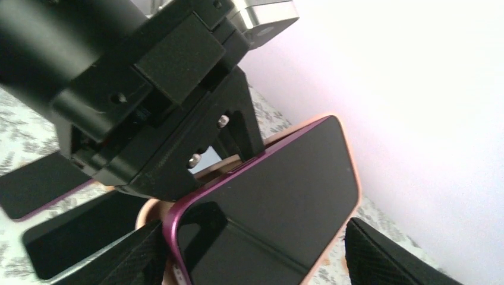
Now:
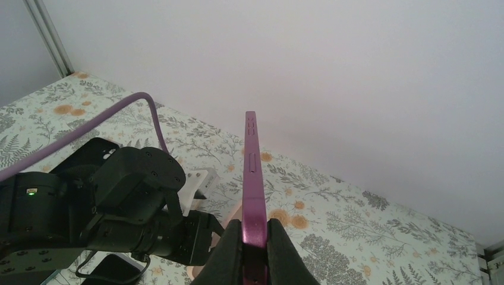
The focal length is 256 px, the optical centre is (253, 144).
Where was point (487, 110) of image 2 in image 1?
out of view
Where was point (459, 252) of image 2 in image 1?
out of view
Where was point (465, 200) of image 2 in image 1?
out of view
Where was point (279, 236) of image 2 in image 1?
on the gripper
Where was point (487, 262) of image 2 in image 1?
out of view
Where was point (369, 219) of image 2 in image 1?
out of view
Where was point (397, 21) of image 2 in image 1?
out of view
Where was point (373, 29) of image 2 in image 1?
out of view
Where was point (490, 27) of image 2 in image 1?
out of view
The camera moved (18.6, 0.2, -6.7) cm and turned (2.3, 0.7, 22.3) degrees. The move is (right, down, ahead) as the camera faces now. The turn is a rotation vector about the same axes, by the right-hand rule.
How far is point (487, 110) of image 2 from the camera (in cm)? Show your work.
Match in image 1: out of view, so can't triangulate
Depth by eye ≈ 37.0 cm
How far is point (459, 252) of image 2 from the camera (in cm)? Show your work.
Match in image 1: out of view, so can't triangulate
Depth by eye ≈ 49.0 cm
